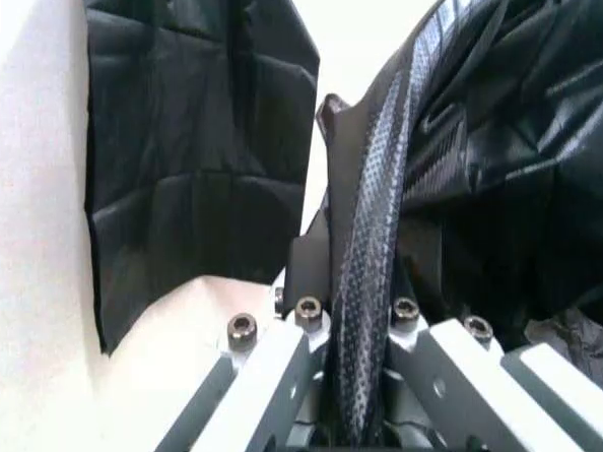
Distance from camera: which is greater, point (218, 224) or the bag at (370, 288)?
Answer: Point (218, 224).
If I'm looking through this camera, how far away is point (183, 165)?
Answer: Approx. 391 mm.
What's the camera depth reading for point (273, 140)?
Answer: Approx. 429 mm.
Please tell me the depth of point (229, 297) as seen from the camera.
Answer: Approx. 504 mm.
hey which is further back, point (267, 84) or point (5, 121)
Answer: Point (267, 84).
